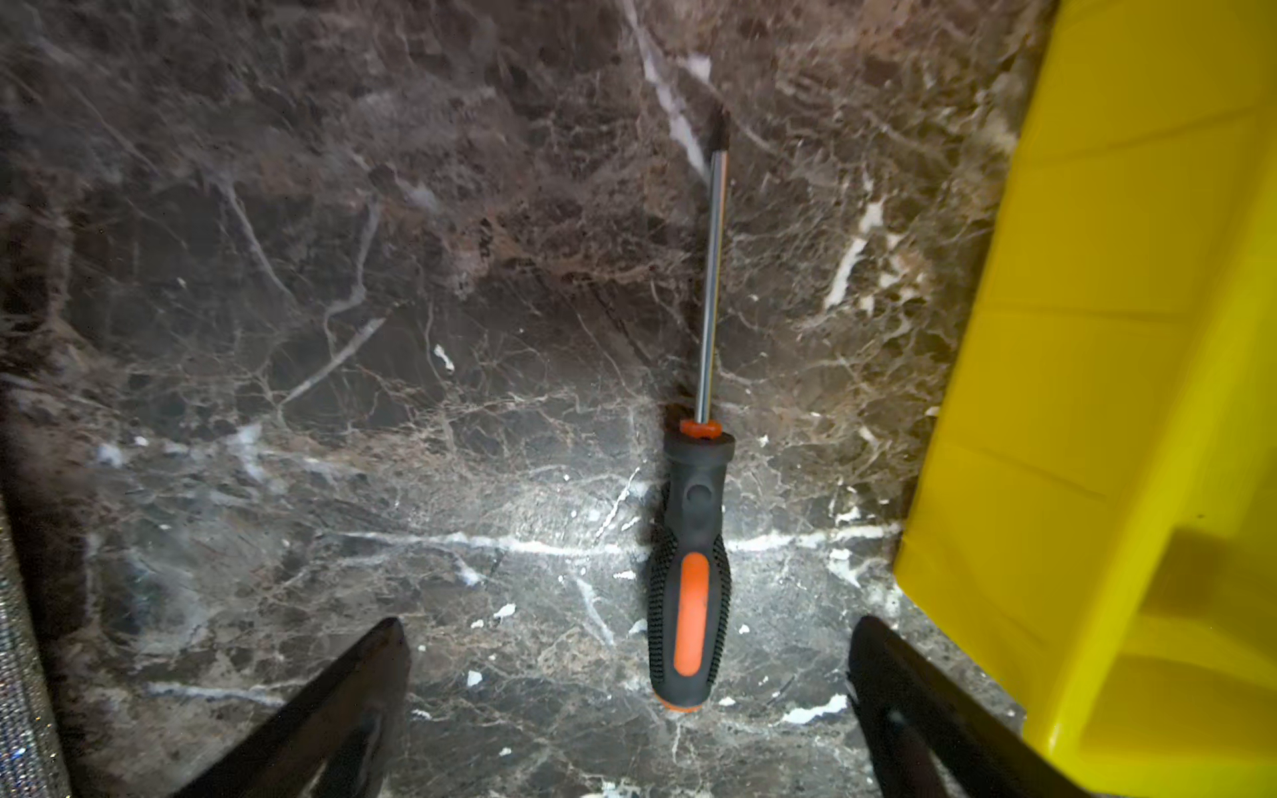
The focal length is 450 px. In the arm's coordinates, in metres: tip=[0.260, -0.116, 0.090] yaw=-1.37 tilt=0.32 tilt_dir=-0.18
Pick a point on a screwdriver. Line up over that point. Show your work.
Screwdriver: pixel (691, 552)
Where the gripper would land: (598, 496)
Offset right in the picture ≈ 0.029 m
Offset up in the picture ≈ -0.010 m
Picture right, in the arm's axes = (cos(yaw), sin(yaw)) = (cos(-1.37), sin(-1.37)) = (0.199, -0.980)
Picture up, in the arm's axes = (-sin(yaw), cos(yaw)) = (0.980, 0.199)
Move = offset right × picture right + offset up × picture up = 0.029 × (0.199, -0.980) + (-0.010) × (0.980, 0.199) = (-0.004, -0.030) m
Target = tip + move = (0.260, -0.116) + (-0.004, -0.030) = (0.256, -0.146) m
Length of the move = √((-0.004)² + (-0.030)²) = 0.030 m
Lined up already (within 0.02 m)? 0.030 ≥ 0.02, so no
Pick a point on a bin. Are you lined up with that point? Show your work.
Bin: pixel (1106, 346)
Where the gripper would land: (598, 496)
Offset right in the picture ≈ 0.131 m
Offset up in the picture ≈ 0.056 m
Picture right, in the arm's axes = (cos(yaw), sin(yaw)) = (cos(-1.37), sin(-1.37)) = (0.199, -0.980)
Picture up, in the arm's axes = (-sin(yaw), cos(yaw)) = (0.980, 0.199)
Move = offset right × picture right + offset up × picture up = 0.131 × (0.199, -0.980) + 0.056 × (0.980, 0.199) = (0.081, -0.117) m
Target = tip + move = (0.260, -0.116) + (0.081, -0.117) = (0.341, -0.233) m
Length of the move = √(0.081² + (-0.117)²) = 0.142 m
Lined up (within 0.02 m)? 0.142 ≥ 0.02, so no
